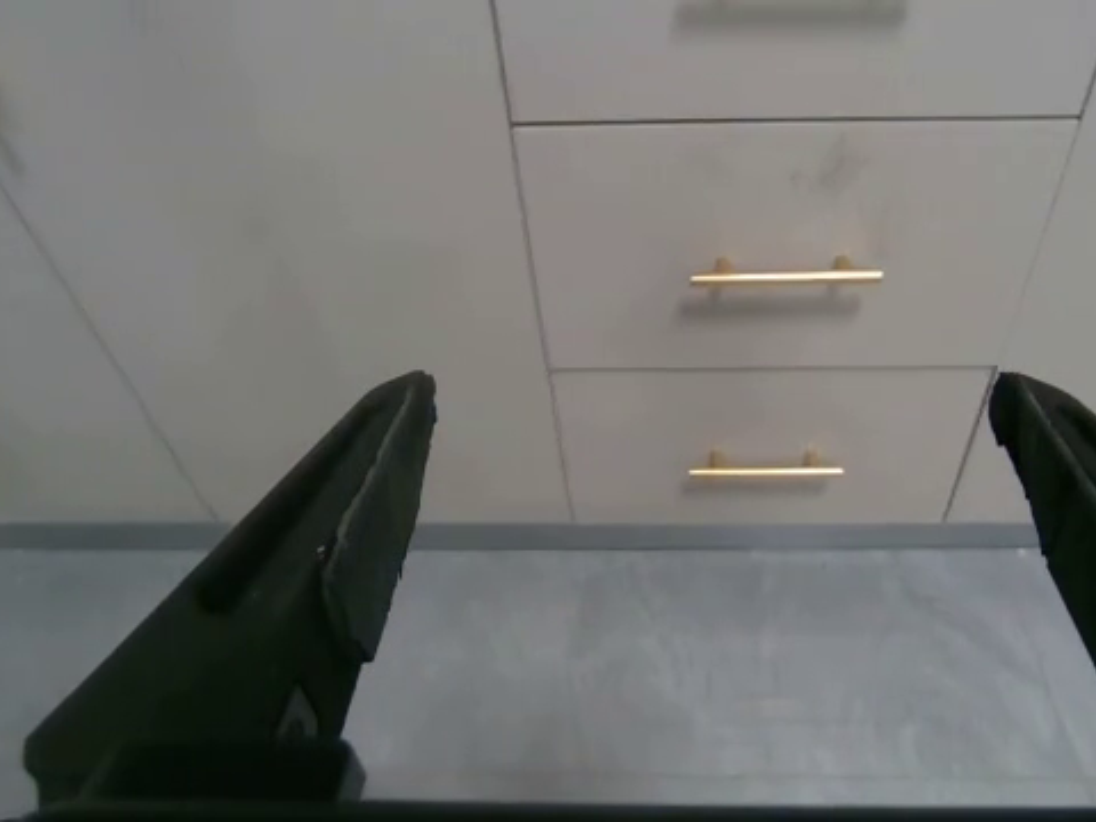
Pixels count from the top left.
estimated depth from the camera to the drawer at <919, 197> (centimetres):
58.8
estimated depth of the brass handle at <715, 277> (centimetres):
62.9
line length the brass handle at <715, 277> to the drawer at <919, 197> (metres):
0.173
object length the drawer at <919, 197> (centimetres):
41.7
